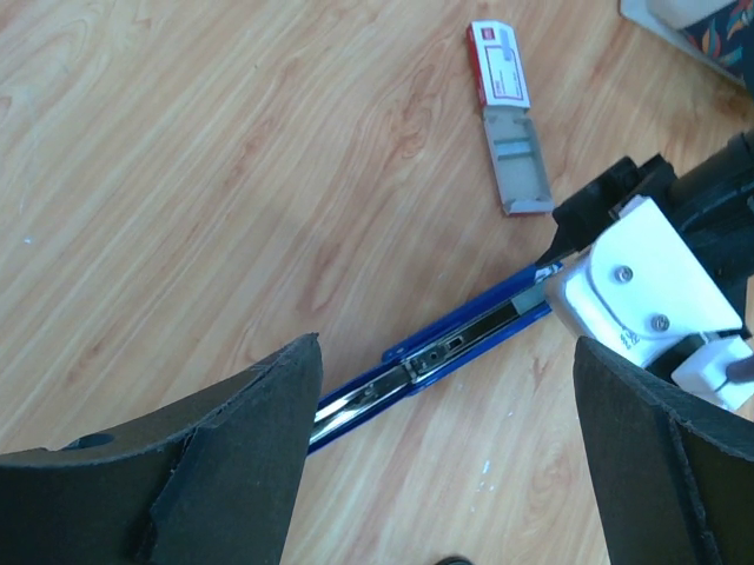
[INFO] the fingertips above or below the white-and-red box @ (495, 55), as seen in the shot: Below.
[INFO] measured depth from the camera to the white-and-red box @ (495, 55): 15.1 in.
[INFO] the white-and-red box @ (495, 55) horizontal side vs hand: Right.
